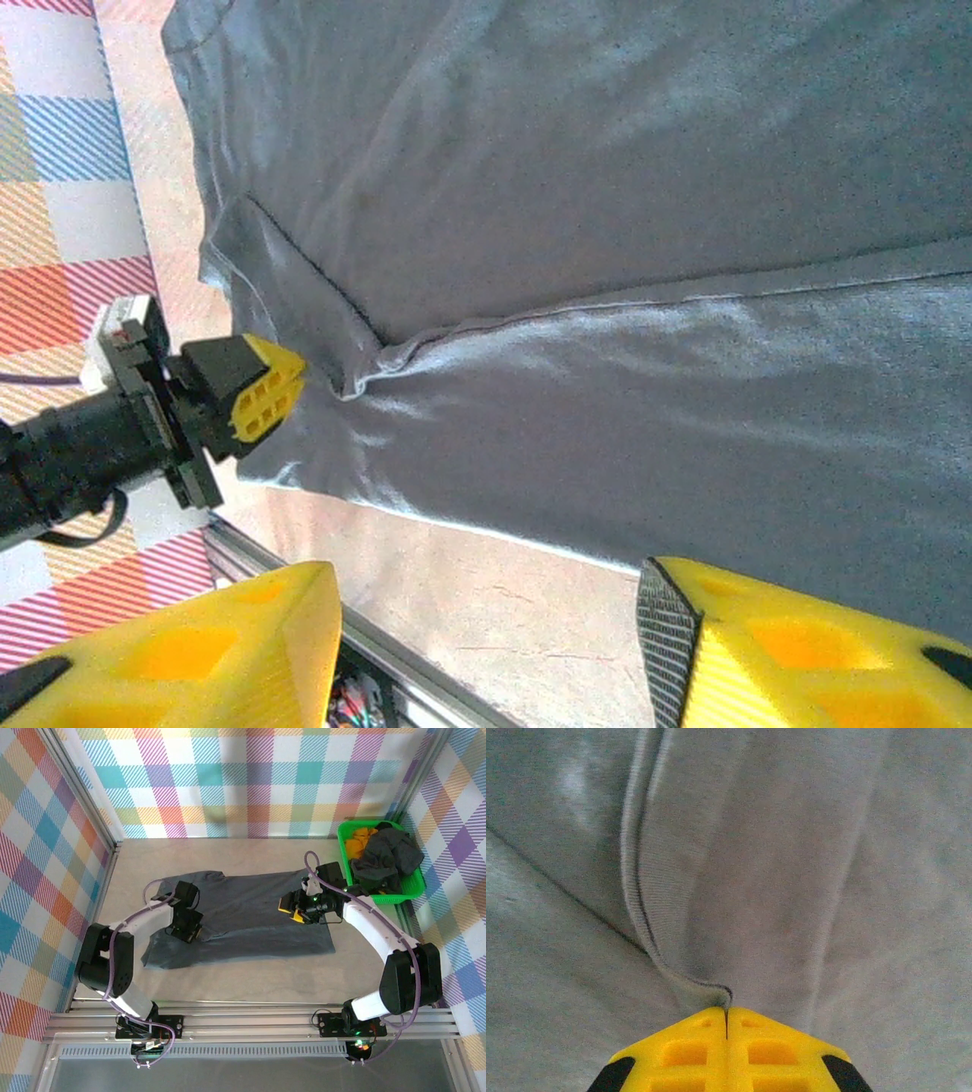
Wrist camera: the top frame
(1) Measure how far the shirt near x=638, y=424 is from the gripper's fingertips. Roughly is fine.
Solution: 7 in
